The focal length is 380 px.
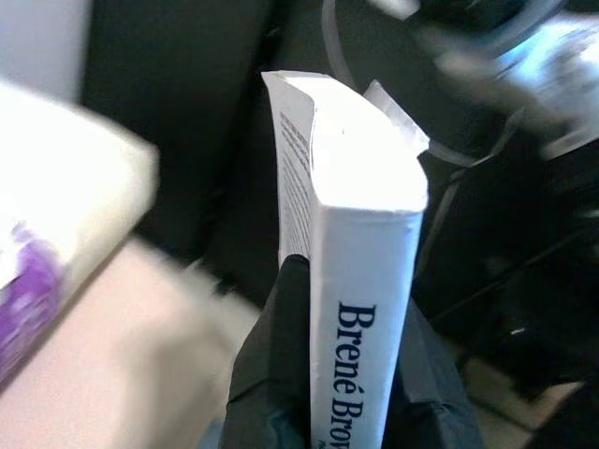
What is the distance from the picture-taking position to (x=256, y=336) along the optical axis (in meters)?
0.070

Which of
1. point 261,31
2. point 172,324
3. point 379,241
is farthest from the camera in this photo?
point 261,31

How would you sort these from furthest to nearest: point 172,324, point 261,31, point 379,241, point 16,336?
point 261,31
point 172,324
point 16,336
point 379,241

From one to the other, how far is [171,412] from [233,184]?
645 mm

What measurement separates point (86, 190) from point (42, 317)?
12.9 cm

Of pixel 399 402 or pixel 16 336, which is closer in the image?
pixel 399 402

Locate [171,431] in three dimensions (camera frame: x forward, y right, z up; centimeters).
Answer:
(31.1, -10.7, -17.1)

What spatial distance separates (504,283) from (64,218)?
2.795 ft

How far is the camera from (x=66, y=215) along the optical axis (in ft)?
1.004

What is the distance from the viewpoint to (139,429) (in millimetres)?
277

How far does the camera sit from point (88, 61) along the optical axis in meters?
0.913

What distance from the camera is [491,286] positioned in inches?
34.30

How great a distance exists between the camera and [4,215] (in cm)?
25.8

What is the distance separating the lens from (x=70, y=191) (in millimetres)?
339

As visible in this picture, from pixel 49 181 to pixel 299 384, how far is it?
0.353m

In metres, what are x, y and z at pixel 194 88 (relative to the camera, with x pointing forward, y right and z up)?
(0.861, -0.246, 0.304)

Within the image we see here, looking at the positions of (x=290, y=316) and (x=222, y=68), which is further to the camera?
(x=222, y=68)

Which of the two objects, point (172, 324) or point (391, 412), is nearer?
point (391, 412)

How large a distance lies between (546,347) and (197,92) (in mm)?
936

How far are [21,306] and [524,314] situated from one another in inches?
34.24

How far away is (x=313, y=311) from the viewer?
58 mm

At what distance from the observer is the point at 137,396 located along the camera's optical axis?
0.951 feet

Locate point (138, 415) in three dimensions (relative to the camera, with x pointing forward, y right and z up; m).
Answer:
(0.281, -0.122, -0.143)
